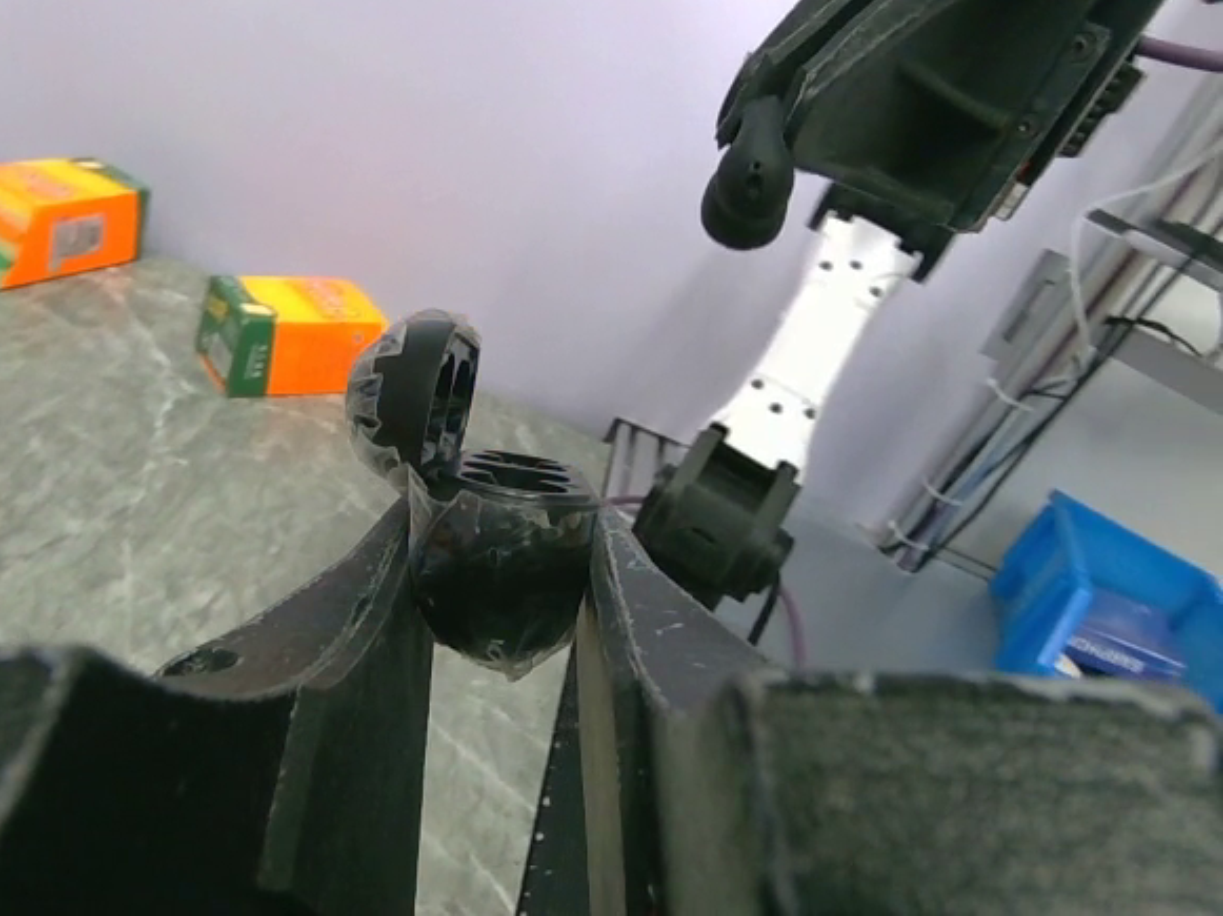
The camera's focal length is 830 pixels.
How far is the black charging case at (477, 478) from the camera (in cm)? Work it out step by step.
Actual size ≈ 5.1 cm
Edge pixels: (413, 314), (548, 657)
Size in pixels = √((548 - 413)² + (657 - 314)²) = 369 px
Distance from the camera = focal length × actual size / size in pixels = 830 × 5.1 / 369 = 11.5 cm
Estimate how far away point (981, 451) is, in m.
0.722
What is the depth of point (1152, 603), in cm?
75.4
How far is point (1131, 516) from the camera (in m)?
0.773
